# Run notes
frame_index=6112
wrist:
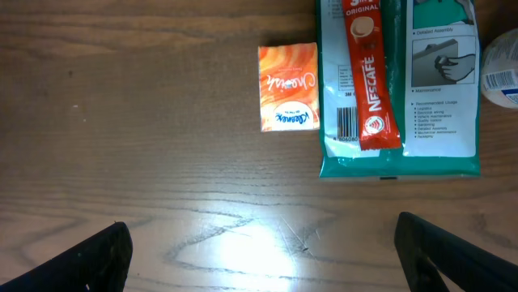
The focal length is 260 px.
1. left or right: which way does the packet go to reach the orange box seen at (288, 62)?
left
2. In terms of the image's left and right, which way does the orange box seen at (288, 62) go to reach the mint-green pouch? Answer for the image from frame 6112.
right
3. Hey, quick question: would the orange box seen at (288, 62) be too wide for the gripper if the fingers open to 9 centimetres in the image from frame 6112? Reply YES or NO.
NO
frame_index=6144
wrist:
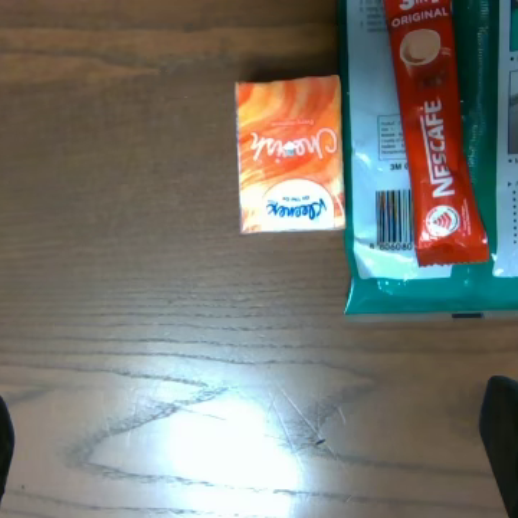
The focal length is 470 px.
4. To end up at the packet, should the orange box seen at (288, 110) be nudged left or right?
right
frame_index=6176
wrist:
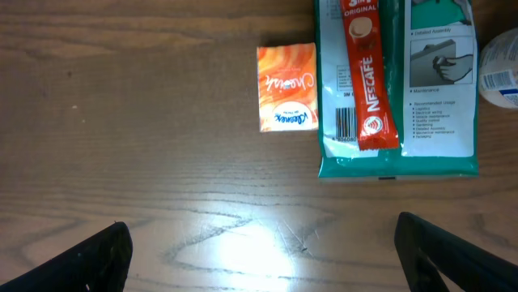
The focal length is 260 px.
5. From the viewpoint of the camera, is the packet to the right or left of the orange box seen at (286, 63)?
right
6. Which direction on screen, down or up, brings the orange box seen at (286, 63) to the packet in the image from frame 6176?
down
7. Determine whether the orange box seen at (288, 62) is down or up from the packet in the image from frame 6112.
up
